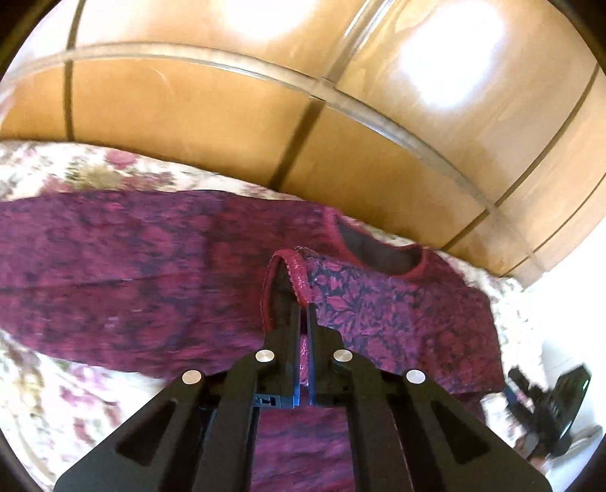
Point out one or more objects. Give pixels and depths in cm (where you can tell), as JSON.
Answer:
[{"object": "maroon floral garment", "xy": [133, 272], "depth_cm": 14.5}, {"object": "floral bedspread", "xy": [57, 397]}, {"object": "wooden wardrobe", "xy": [189, 113], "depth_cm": 22.5}, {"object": "floral bedsheet", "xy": [76, 409]}]

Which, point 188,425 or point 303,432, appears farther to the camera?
point 303,432

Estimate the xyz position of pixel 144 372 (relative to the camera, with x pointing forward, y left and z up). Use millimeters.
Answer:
(121, 113, -86)

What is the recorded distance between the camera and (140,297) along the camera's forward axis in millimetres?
140

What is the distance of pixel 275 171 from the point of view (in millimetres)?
304

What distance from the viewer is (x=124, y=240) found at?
15.2 cm

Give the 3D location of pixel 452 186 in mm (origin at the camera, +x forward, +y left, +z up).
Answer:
(312, -242, 107)

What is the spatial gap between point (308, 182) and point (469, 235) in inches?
14.43

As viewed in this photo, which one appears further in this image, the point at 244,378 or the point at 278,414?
the point at 278,414

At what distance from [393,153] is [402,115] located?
0.187 feet

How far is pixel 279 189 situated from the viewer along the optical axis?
328 mm

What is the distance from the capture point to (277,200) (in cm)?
24.8

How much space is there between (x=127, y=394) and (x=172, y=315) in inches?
3.09

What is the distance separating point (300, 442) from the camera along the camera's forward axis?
0.129 meters

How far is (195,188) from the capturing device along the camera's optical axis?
0.252 metres

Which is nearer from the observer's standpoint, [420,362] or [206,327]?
[206,327]

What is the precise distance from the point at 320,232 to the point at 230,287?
4.28 inches

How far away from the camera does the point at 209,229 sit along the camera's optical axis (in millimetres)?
194
